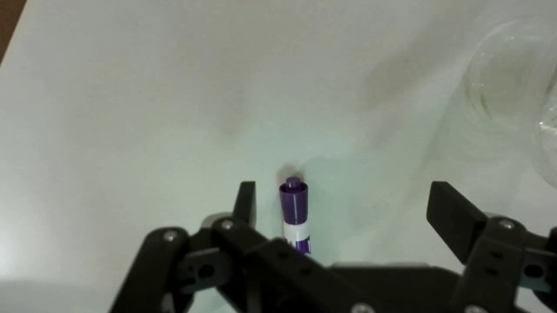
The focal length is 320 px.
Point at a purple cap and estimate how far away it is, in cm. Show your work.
Pixel: (294, 206)
Opposite edges: (293, 177), (293, 224)
Apparent size = 224 − 177 = 47 px
Physical size ≈ 3.0 cm
Depth = focal length × physical size ÷ apparent size = 320 × 3.0 ÷ 47 = 20.4 cm
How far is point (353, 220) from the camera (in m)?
0.23
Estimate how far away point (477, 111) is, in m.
0.21
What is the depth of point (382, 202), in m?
0.22
